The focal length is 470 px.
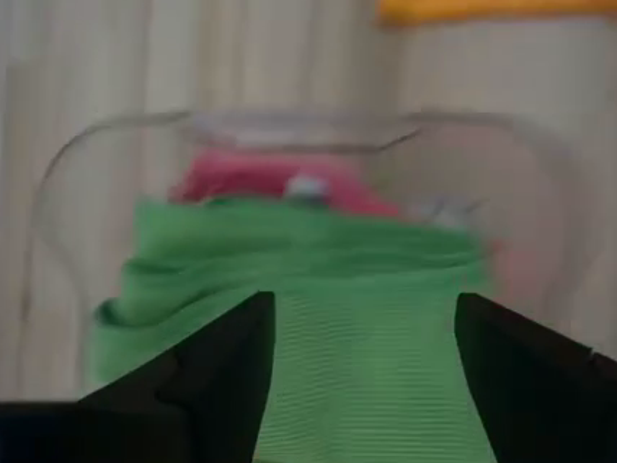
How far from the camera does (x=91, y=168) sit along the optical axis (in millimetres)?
265

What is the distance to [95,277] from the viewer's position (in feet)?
0.864

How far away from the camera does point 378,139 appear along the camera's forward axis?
0.767 ft

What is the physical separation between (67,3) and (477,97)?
23.2 centimetres

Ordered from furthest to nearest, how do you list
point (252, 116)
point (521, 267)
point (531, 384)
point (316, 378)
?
point (252, 116) → point (521, 267) → point (316, 378) → point (531, 384)

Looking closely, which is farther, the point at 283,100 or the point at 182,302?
the point at 283,100

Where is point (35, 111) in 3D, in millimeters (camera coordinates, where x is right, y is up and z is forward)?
(-155, 68, 272)

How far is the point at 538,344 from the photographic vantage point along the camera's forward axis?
75mm

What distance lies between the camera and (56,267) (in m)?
0.268

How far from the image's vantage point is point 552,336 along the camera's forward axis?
0.259 feet

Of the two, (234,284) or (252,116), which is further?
(252,116)

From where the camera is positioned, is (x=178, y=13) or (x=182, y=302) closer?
(x=182, y=302)

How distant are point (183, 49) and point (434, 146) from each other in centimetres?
14.3

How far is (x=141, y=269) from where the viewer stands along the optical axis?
160mm

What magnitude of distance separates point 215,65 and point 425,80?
0.363 ft

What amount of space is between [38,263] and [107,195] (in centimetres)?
5.7

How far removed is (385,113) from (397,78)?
0.018 m

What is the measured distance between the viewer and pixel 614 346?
210 mm

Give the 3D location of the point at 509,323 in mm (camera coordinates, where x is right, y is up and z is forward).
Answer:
(37, -17, 85)

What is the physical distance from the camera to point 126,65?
262mm

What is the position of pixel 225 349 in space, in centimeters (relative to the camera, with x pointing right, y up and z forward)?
(-1.3, -1.9, 7.4)

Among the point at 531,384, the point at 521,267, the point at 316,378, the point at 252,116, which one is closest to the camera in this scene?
the point at 531,384

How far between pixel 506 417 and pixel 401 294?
0.234 ft
